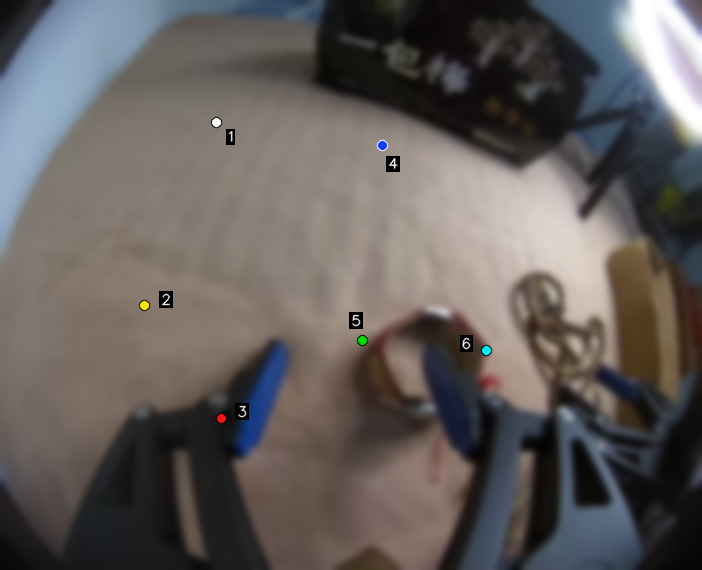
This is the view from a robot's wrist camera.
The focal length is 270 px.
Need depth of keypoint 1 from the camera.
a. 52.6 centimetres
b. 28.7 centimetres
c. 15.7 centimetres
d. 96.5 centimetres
c
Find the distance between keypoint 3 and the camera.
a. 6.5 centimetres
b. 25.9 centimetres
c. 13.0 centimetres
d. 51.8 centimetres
a
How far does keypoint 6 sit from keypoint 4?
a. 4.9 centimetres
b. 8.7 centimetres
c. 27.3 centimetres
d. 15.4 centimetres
d
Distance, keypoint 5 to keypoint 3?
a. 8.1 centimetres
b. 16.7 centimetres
a
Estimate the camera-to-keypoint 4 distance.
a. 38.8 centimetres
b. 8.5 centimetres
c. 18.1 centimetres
c
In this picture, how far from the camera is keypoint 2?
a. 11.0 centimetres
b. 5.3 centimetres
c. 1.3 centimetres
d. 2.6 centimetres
a
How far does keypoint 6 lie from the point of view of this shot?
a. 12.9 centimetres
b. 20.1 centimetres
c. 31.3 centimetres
a
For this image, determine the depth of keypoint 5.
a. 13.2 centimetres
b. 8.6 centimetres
a
